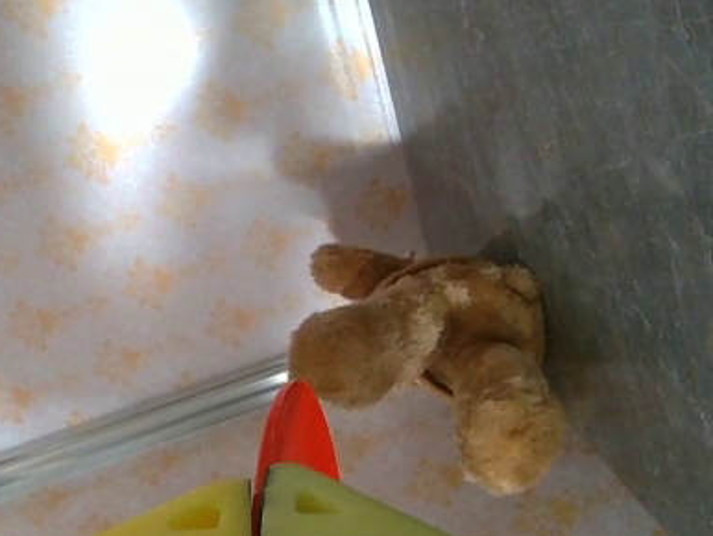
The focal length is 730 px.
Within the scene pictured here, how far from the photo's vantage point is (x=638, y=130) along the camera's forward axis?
1.075 feet

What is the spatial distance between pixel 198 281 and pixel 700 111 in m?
0.53

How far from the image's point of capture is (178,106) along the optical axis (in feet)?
2.12

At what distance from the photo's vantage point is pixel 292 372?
1.444ft

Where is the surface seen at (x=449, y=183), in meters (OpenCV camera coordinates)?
(0.076, -0.070, 0.615)

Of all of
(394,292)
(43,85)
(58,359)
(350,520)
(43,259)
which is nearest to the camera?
(350,520)

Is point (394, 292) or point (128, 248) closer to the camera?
point (394, 292)

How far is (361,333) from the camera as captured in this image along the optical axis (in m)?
0.43

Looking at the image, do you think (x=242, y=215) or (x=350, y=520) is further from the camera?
(x=242, y=215)

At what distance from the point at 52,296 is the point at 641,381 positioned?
0.53 m

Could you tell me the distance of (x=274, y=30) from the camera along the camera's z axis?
643mm

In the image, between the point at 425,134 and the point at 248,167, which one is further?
the point at 248,167

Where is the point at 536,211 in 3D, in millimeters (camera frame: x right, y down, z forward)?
(110, -35, 466)

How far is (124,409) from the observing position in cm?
76.0

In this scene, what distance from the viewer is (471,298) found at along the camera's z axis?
49.3cm

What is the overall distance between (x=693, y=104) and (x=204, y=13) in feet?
1.48

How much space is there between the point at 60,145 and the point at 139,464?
0.33m

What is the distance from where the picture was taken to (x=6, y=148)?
24.43 inches

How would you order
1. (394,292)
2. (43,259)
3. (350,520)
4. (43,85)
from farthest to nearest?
1. (43,259)
2. (43,85)
3. (394,292)
4. (350,520)

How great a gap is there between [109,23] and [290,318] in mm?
347

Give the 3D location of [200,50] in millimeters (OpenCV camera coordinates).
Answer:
(-140, -195, 633)

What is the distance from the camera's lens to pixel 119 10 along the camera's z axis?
60.0 cm

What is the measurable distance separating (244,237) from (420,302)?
0.30 meters
